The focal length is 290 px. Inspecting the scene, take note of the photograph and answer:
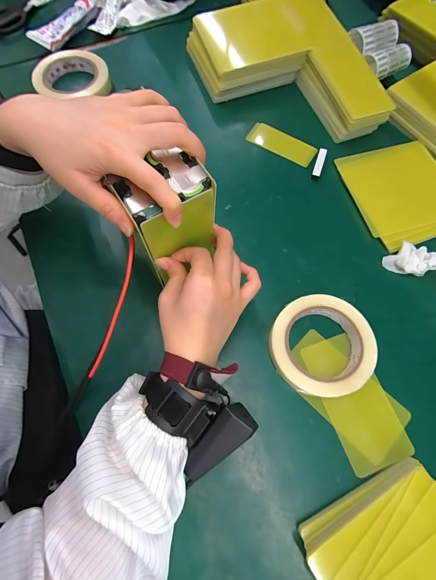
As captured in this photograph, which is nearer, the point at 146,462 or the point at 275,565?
the point at 146,462

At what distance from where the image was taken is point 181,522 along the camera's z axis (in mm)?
267

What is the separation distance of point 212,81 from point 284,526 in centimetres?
58.3

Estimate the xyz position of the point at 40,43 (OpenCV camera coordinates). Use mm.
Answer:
(-282, -390, 462)

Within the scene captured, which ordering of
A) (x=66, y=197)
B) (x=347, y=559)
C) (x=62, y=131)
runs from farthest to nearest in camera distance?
1. (x=66, y=197)
2. (x=347, y=559)
3. (x=62, y=131)

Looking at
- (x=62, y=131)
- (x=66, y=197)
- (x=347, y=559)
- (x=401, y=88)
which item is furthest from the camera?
(x=401, y=88)

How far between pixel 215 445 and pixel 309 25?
23.93 inches

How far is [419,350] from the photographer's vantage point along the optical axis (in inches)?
13.10

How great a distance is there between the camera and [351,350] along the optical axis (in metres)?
0.328

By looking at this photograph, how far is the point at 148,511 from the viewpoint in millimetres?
204

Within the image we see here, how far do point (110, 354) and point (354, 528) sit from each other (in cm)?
29.2

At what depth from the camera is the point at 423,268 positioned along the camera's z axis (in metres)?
0.351

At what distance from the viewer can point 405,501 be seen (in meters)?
0.257

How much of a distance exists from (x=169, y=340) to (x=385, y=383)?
9.85 inches

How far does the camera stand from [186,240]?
0.925ft

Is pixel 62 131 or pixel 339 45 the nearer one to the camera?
pixel 62 131

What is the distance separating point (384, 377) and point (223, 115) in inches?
17.45

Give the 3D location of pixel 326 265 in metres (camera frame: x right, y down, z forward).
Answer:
(0.140, -0.031, 0.372)

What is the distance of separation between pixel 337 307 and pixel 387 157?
0.860ft

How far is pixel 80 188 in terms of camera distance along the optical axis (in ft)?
0.728

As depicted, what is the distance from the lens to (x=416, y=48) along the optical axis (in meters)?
0.489

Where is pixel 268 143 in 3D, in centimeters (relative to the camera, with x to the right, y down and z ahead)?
(7.6, -22.1, 44.1)

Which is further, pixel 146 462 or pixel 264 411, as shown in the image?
pixel 264 411
